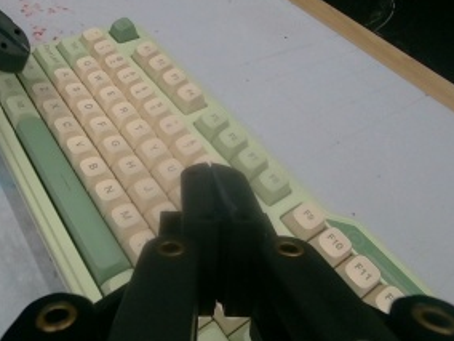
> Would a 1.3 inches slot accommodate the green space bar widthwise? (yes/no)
Yes.
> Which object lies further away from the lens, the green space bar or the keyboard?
The keyboard.
